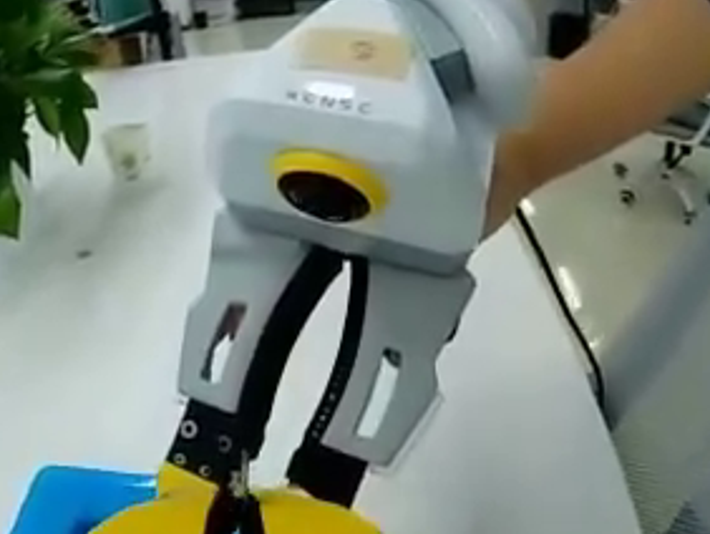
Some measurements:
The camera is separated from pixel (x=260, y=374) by 162 millimeters.
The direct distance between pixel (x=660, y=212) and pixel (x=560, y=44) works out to 3031 millimeters.
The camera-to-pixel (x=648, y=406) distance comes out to 343 millimeters.
